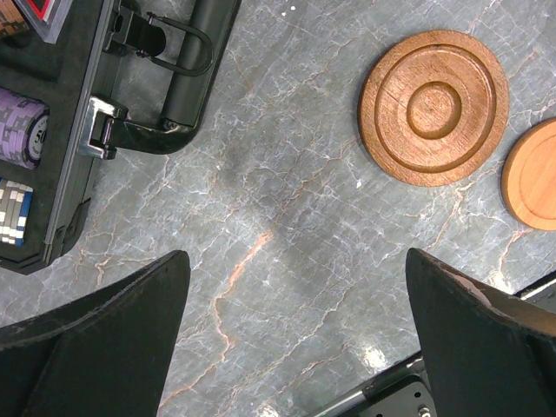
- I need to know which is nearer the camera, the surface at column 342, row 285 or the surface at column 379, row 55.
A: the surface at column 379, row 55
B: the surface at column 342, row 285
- A
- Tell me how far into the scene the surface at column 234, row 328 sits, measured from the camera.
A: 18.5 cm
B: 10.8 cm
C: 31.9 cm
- C
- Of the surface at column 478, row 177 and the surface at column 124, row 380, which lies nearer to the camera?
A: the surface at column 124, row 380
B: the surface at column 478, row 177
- A
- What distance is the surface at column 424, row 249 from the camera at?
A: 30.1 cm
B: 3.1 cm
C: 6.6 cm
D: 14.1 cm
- A
